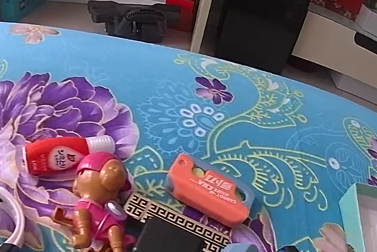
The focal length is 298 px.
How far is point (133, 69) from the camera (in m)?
0.335
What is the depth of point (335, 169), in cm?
27.2
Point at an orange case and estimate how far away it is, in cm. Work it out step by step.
Pixel: (208, 190)
Edges: (169, 169), (249, 214)
Span in pixels = √((249 - 169)² + (214 - 169)²) = 92 px
Real span ≈ 7.0 cm
Distance from the camera = focal length · real span / span in pixels = 298 · 7.0 / 92 = 22.7 cm
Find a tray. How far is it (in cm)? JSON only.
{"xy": [352, 234], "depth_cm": 20.8}
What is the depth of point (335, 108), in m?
0.340
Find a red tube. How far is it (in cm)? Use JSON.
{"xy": [58, 154], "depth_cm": 22.6}
